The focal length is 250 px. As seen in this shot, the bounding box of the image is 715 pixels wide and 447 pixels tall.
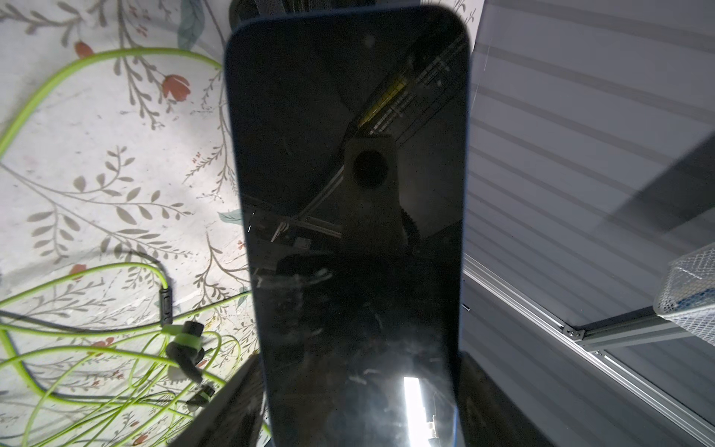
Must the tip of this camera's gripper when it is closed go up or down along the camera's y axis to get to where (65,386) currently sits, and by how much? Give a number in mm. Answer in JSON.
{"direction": "down", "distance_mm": 44}

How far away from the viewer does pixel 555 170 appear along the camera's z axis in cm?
41.6

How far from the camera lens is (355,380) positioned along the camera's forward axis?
86 mm

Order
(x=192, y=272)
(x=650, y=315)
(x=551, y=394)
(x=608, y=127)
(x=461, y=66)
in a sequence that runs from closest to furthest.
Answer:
(x=461, y=66)
(x=192, y=272)
(x=608, y=127)
(x=650, y=315)
(x=551, y=394)

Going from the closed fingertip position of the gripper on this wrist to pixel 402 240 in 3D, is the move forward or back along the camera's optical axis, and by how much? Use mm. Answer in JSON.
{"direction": "back", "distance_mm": 19}

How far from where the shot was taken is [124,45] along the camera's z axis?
101 mm

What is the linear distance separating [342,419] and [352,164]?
8.3cm

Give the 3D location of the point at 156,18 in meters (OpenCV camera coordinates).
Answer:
(-0.083, -0.080, 0.104)

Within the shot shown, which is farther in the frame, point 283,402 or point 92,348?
point 92,348

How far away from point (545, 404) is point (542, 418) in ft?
0.105

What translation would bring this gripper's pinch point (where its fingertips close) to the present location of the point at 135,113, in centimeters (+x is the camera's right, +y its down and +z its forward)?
(-10.1, -9.8, 1.9)

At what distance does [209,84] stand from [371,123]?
0.357 ft

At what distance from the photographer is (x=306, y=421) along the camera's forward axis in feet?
0.292

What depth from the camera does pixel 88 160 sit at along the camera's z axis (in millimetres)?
110

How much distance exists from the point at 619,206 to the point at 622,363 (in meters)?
0.447

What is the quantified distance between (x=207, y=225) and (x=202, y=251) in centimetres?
2.0

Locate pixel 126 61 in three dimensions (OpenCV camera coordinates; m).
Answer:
(-0.096, -0.063, 0.104)

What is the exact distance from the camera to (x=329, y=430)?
9.0cm

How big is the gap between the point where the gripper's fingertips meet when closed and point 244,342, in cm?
24.1

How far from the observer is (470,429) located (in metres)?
0.081

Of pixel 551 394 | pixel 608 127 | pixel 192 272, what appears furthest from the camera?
pixel 551 394

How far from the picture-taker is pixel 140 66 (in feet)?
0.353

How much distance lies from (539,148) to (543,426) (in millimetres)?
596

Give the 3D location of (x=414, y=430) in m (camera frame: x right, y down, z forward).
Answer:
(0.020, 0.068, 0.088)

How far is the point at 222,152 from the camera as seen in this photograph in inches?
6.05

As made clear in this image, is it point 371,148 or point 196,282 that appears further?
point 196,282

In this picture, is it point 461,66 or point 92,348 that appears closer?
point 461,66
